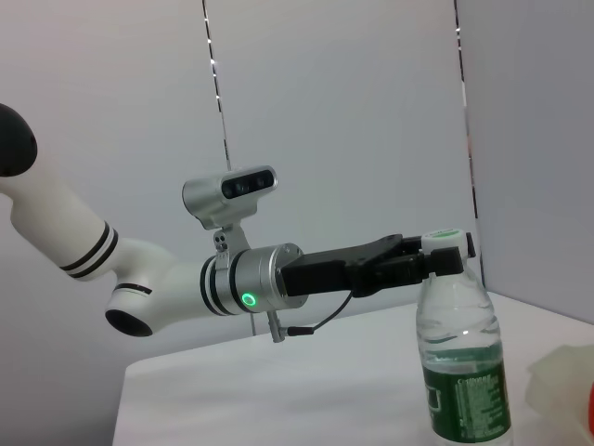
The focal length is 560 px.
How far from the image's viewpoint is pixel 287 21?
0.85 meters

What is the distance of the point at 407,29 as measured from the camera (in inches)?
35.29

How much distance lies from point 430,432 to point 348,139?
1.668 feet

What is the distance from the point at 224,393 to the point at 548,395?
13.76 inches

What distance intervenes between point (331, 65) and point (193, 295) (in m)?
0.49

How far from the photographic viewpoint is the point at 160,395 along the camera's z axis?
26.30 inches

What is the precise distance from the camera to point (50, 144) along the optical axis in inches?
31.41

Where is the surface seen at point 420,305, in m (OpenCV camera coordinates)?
(0.093, 0.064, 0.444)

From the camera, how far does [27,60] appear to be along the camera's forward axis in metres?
0.78

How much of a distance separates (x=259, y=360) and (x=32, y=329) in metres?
0.34

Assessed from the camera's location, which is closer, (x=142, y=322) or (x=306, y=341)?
(x=142, y=322)

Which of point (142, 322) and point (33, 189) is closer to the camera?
point (33, 189)

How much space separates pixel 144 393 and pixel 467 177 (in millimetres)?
608

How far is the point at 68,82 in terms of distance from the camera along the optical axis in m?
0.79

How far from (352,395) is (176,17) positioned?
57.6 centimetres

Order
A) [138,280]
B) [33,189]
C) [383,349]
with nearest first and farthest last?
[33,189]
[138,280]
[383,349]

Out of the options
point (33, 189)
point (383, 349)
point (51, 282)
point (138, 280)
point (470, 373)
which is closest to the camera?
point (470, 373)

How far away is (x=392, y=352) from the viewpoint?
2.323 feet

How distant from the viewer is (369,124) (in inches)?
35.46

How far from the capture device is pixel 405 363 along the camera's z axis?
2.189 ft

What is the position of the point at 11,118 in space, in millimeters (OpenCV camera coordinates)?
(-234, -85, 455)

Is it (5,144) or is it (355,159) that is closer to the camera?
(5,144)

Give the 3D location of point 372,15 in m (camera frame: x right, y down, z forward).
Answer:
(0.108, -0.326, 0.881)
